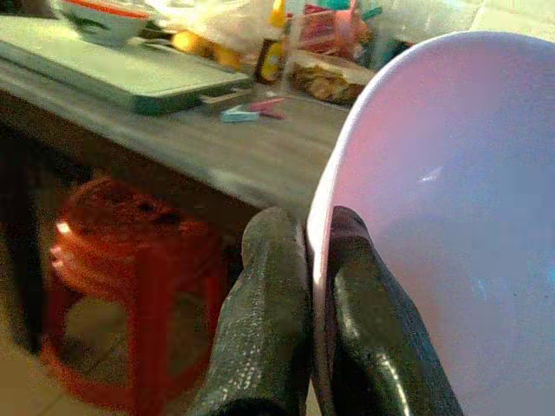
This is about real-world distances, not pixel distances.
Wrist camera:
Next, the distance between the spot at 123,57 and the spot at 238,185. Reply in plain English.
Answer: In the real scene, the spot at 123,57 and the spot at 238,185 are separated by 303 mm, point to point.
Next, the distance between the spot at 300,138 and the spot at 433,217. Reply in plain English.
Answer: In the real scene, the spot at 300,138 and the spot at 433,217 are separated by 384 mm, point to point.
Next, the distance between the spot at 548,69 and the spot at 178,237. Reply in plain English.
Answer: In the real scene, the spot at 548,69 and the spot at 178,237 are separated by 565 mm, point to point.
